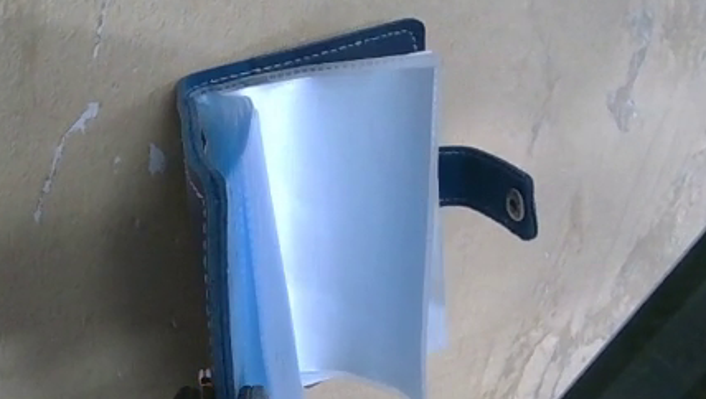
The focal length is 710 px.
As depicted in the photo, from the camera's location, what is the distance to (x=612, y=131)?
37.1 cm

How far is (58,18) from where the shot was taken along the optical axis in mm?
151

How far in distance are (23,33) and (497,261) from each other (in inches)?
8.65

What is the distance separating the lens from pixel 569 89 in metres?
0.33

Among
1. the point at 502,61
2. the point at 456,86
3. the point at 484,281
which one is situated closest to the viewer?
the point at 456,86

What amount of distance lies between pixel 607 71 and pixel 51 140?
27.7 centimetres

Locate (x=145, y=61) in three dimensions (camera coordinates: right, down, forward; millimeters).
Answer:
(-50, -33, 169)

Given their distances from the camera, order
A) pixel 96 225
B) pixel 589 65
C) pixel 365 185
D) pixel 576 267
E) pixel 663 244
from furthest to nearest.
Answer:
1. pixel 663 244
2. pixel 576 267
3. pixel 589 65
4. pixel 365 185
5. pixel 96 225

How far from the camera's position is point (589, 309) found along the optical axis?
0.40m

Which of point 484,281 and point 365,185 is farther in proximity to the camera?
point 484,281

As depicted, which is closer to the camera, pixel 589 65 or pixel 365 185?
pixel 365 185

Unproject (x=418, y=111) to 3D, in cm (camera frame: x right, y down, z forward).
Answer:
(1.7, -2.3, 20.1)

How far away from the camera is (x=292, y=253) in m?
0.20

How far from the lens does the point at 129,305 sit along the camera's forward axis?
0.17 metres

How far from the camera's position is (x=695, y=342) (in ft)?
0.41

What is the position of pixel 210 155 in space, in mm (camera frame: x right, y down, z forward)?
(-26, -8, 127)

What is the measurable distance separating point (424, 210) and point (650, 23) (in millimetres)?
229

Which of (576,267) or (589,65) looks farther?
(576,267)

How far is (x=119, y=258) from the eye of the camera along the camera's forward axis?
0.17m

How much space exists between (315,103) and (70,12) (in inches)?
2.76

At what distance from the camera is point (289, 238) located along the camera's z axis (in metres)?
0.20

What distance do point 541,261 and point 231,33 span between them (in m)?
0.21

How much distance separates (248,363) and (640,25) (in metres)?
0.31
